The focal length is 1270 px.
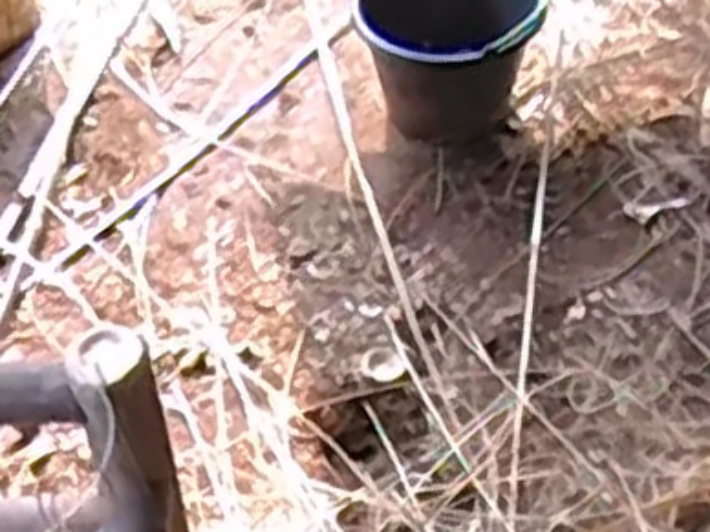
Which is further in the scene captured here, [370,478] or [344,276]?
[344,276]

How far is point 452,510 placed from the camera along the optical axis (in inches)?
59.94

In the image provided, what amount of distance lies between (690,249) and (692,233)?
2.7cm

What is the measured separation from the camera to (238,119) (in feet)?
6.501

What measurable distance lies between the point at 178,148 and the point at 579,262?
634 mm

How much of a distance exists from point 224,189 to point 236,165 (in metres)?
0.048

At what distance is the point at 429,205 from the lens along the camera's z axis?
1.858 meters

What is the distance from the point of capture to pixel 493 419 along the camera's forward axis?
5.279ft

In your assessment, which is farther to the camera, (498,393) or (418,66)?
(418,66)

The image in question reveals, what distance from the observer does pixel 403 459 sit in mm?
1583

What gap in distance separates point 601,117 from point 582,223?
18.9 cm

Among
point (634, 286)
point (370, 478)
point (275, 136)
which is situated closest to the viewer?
point (370, 478)

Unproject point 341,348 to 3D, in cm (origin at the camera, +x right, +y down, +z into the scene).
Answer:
(-1.9, 11.2, 171.0)

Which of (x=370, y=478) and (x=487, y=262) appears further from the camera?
(x=487, y=262)

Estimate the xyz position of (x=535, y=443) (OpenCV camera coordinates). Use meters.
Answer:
(0.228, 0.225, 1.594)

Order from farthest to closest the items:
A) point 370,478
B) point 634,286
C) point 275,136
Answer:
point 275,136 → point 634,286 → point 370,478

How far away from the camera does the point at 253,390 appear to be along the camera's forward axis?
1662 mm

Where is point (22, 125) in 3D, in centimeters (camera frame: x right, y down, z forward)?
(-51.2, -21.6, 197.1)

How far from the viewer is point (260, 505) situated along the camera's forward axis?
1536mm

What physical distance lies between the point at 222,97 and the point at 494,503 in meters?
0.824

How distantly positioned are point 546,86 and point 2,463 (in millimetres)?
965

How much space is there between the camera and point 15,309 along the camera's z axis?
1.741 m

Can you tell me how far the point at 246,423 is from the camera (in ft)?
5.338
